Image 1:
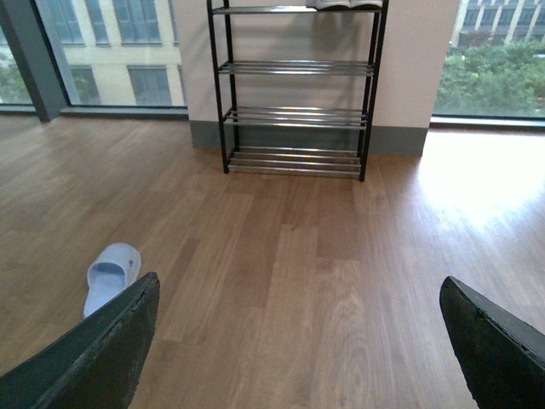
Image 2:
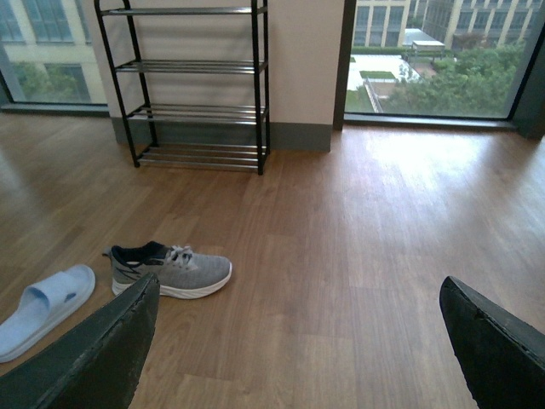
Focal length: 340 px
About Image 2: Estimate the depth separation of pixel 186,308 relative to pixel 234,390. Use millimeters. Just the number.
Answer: 146
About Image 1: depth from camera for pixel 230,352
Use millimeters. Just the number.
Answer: 650
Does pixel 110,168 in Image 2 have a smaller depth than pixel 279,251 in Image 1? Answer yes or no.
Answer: no
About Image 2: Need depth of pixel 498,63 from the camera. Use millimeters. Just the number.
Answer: 1561
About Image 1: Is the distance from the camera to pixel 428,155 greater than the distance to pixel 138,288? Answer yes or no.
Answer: yes
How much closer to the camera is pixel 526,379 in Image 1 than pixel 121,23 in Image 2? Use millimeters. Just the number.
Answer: 1129
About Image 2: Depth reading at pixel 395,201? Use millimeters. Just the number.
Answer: 1103
